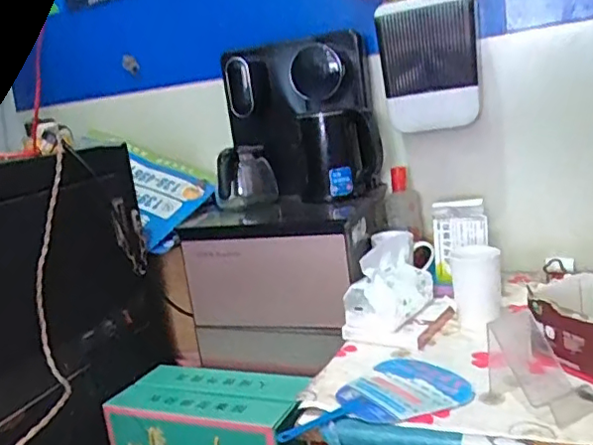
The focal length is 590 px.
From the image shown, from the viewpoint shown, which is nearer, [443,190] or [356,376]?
[356,376]

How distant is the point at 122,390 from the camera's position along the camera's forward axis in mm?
993

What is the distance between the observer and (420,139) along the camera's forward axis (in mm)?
1068

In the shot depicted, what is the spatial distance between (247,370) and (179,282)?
21.9cm

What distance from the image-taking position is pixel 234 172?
1.117m

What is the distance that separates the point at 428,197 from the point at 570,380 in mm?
503

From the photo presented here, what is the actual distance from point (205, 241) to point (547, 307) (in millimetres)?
546

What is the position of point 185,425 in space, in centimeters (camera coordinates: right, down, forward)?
(-17.4, 31.9, 92.2)

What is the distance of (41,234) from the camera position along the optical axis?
87.4 cm

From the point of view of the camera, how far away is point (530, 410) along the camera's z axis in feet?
2.180

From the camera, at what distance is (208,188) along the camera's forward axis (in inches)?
50.10

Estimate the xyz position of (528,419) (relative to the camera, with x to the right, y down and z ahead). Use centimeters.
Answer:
(25.9, 22.0, 65.4)

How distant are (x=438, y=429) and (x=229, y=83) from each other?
73.3cm

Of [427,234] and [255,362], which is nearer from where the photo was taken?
[255,362]

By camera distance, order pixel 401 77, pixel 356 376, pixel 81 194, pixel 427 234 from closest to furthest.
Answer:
pixel 356 376, pixel 81 194, pixel 401 77, pixel 427 234

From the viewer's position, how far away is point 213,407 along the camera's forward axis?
36.75 inches

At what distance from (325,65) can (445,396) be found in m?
0.637

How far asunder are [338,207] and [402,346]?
0.305m

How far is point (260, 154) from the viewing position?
1090 mm

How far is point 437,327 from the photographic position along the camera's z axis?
93.4cm

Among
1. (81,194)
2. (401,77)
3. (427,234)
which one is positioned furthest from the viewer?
(427,234)

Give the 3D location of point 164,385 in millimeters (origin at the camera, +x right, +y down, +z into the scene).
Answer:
(-230, 283, 1016)

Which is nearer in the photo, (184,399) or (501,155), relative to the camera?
(184,399)
